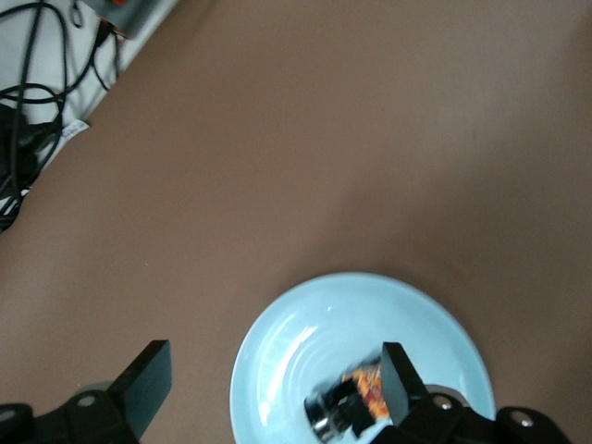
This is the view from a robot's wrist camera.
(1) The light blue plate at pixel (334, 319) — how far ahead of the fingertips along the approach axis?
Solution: 11.0 centimeters or so.
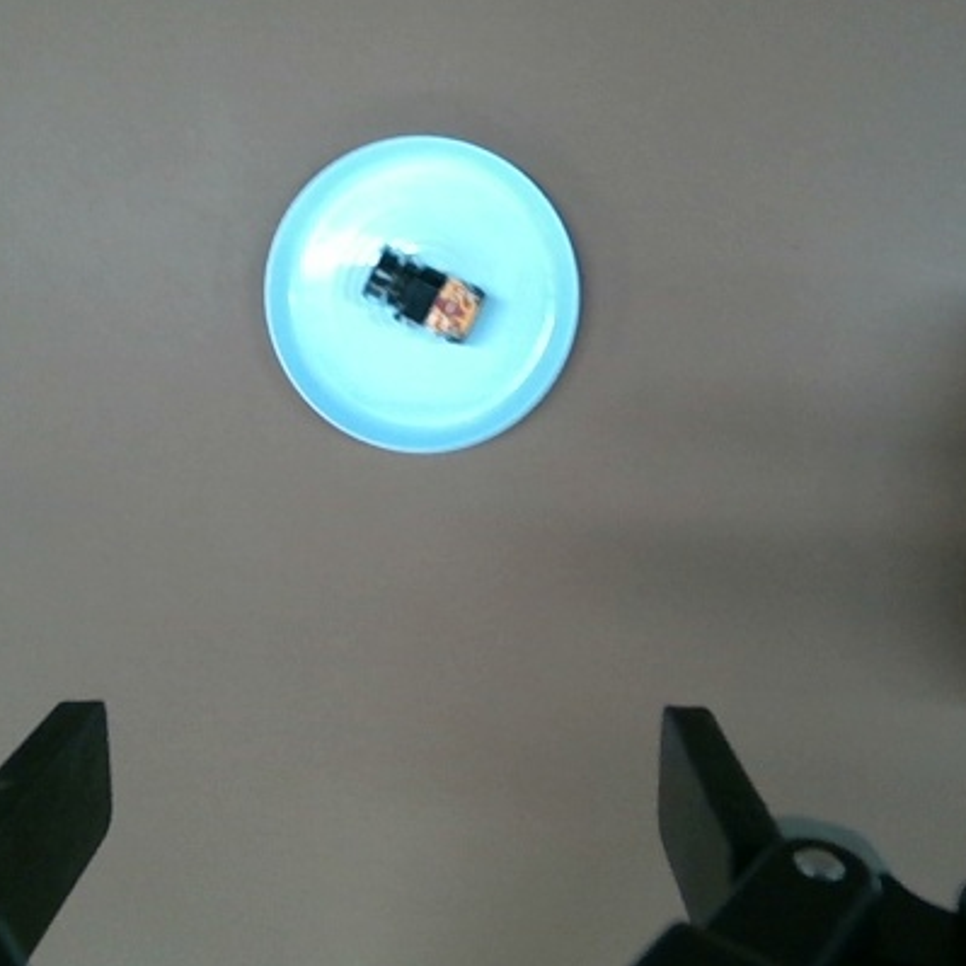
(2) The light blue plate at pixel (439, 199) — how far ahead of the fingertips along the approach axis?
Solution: 41.1 centimeters or so.
